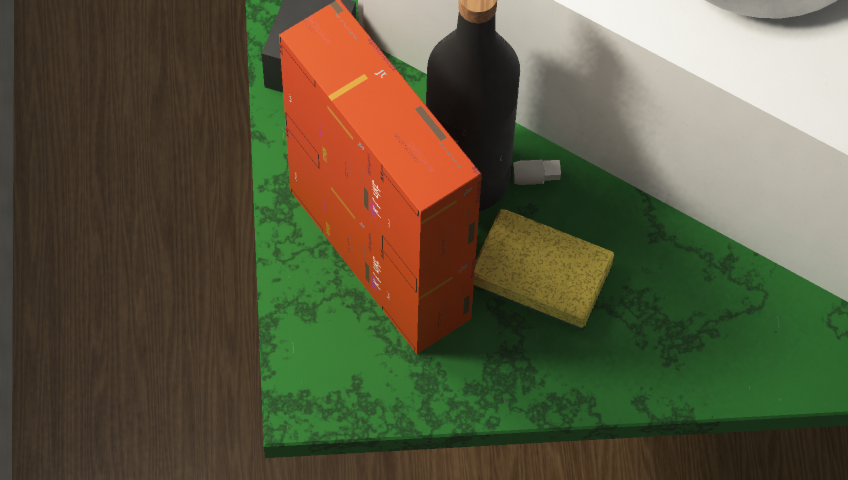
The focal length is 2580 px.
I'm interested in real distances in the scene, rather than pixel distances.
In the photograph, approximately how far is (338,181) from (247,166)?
1.015 metres

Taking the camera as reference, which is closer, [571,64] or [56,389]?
[571,64]

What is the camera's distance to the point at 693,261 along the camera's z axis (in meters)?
2.237

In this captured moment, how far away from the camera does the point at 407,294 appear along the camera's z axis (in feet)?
6.935

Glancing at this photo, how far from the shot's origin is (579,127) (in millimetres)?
2236

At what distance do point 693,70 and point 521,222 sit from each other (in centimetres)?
24.1

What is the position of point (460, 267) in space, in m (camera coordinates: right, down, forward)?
(0.030, 0.022, 2.096)

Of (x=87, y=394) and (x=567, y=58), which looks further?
(x=87, y=394)

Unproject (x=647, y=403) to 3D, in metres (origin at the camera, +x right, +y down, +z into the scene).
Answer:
(0.189, 0.138, 2.178)

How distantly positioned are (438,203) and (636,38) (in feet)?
0.771

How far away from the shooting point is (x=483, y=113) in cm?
209.4

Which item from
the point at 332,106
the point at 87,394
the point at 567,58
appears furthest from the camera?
the point at 87,394

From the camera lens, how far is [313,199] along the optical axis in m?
2.207

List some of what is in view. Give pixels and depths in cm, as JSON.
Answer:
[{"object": "sponge", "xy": [542, 269], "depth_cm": 220.0}, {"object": "box", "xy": [380, 175], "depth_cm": 199.0}]

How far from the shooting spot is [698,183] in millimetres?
2198

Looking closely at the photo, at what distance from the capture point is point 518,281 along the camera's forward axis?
86.43 inches

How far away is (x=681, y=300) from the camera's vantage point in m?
2.220

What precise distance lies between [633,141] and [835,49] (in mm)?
214
